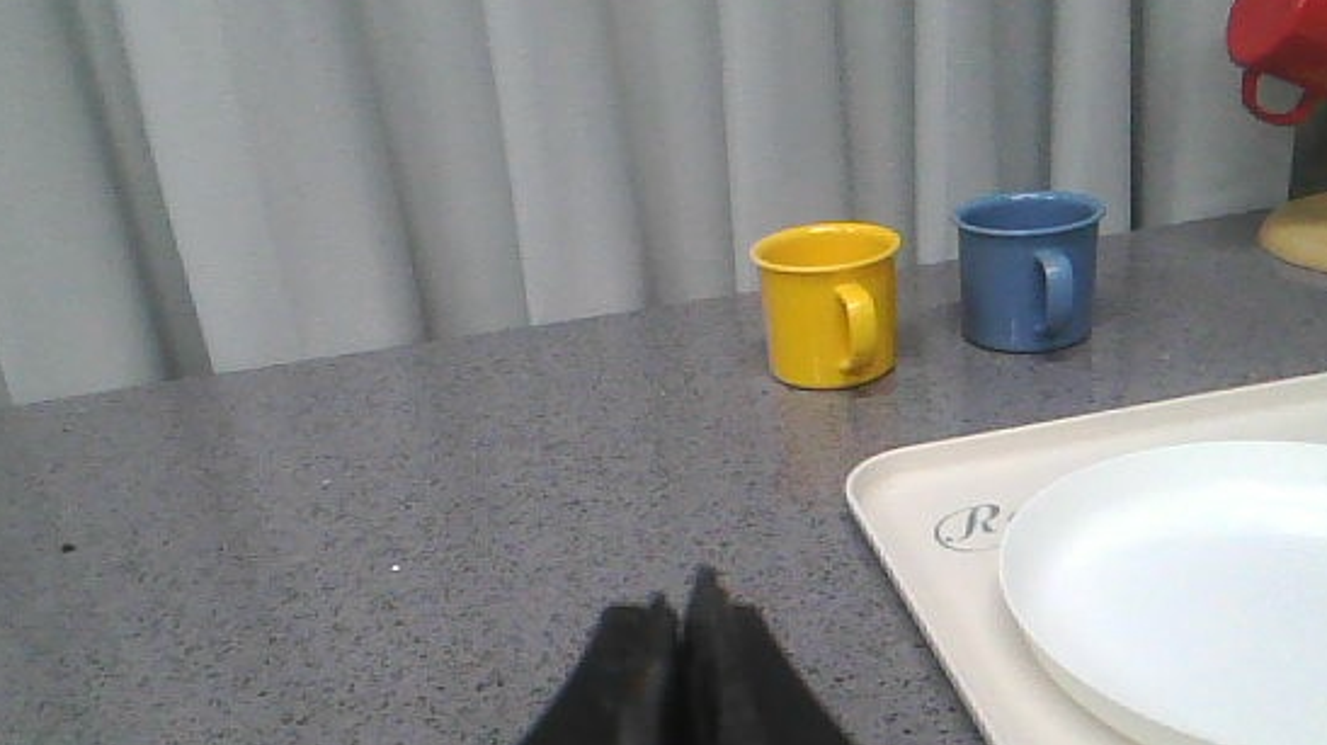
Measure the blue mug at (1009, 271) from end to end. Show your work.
Physical span ≈ 6.8 cm
Edge pixels: (961, 271), (1095, 271)
Span in the image = 1095 - 961 = 134 px
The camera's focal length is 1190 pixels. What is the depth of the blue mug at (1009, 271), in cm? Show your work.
Distance = focal length × physical span / span in the image = 1190 × 6.8 / 134 = 60.4 cm
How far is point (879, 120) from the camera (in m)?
0.77
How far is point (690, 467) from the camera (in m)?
0.56
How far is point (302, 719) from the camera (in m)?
0.41
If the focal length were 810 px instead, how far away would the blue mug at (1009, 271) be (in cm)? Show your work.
Distance = focal length × physical span / span in the image = 810 × 6.8 / 134 = 41.1 cm
